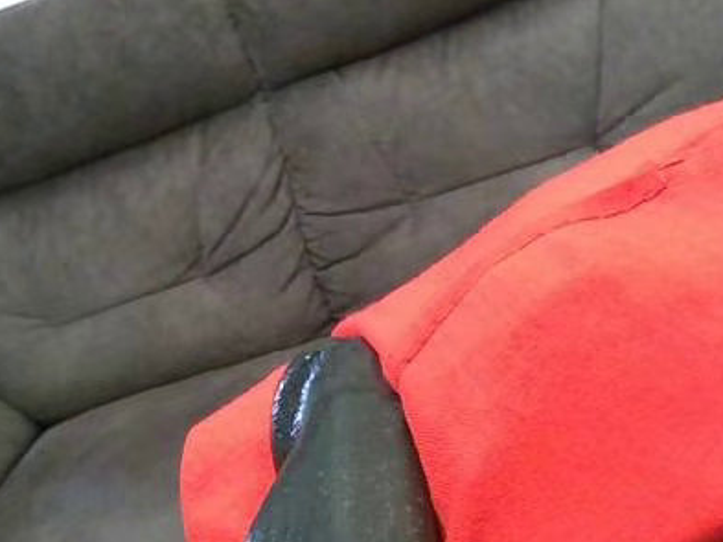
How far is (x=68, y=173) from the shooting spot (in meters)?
0.98

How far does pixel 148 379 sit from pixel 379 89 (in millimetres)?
474

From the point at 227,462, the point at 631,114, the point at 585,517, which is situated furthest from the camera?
the point at 631,114

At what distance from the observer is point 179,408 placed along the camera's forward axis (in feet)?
2.91

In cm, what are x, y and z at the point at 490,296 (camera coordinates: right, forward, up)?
(1.2, 7.1, -0.3)

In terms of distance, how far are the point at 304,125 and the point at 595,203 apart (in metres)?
0.88

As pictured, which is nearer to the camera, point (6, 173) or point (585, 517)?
point (585, 517)

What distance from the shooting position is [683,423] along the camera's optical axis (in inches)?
2.16

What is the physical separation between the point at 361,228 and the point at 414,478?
87.9 cm

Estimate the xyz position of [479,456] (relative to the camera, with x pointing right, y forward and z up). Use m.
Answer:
(0.009, 0.059, -0.015)

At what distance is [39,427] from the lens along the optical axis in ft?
3.35

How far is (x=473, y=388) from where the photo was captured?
0.06 metres

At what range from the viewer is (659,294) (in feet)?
0.20

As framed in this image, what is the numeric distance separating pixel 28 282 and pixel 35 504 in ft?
1.01

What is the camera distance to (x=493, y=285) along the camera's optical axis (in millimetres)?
72

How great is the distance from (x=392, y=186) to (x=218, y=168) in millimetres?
225

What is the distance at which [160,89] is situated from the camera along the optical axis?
0.93 m

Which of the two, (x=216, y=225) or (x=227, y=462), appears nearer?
(x=227, y=462)

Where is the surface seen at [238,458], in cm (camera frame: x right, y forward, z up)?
(-1.8, 10.7, -2.7)

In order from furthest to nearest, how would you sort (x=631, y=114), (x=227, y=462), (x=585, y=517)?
1. (x=631, y=114)
2. (x=227, y=462)
3. (x=585, y=517)

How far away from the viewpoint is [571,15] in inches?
34.39

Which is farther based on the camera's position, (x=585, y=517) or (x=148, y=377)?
(x=148, y=377)

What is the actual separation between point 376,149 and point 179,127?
0.26 meters
